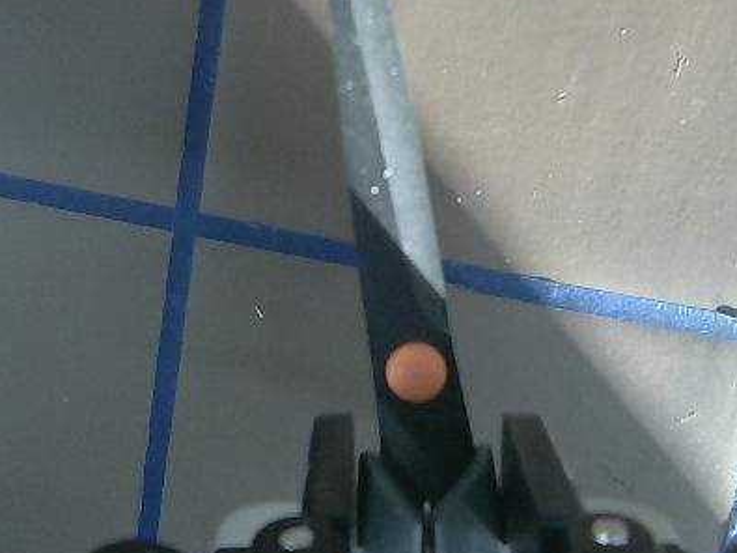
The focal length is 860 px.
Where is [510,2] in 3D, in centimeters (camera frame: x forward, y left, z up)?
(31.7, -5.2, 10.1)

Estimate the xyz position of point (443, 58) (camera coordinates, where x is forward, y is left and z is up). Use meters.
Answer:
(0.323, -0.028, 0.082)

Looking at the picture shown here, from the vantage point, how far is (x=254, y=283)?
1.145ft

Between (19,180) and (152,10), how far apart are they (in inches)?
3.53

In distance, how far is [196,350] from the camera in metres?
0.36

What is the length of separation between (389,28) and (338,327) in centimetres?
20.4

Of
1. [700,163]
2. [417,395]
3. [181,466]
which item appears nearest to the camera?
[417,395]

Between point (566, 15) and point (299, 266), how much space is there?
139 mm

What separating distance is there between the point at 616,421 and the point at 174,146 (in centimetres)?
20.5

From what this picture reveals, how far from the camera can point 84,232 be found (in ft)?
1.17

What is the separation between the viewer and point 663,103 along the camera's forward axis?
1.036ft

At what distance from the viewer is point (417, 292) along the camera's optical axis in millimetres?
145

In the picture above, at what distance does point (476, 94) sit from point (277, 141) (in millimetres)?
80

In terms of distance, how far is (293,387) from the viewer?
0.35 metres

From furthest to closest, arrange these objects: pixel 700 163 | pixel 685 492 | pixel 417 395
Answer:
pixel 685 492 → pixel 700 163 → pixel 417 395

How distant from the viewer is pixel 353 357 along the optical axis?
13.70 inches

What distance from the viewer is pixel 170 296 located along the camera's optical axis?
355 mm

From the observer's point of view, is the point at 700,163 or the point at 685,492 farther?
the point at 685,492

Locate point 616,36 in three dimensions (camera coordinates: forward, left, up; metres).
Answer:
(0.314, -0.091, 0.088)

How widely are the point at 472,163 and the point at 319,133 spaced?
0.06 m

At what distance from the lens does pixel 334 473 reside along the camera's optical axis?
0.419 feet

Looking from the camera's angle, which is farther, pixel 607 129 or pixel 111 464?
pixel 111 464

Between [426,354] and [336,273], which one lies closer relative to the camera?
[426,354]
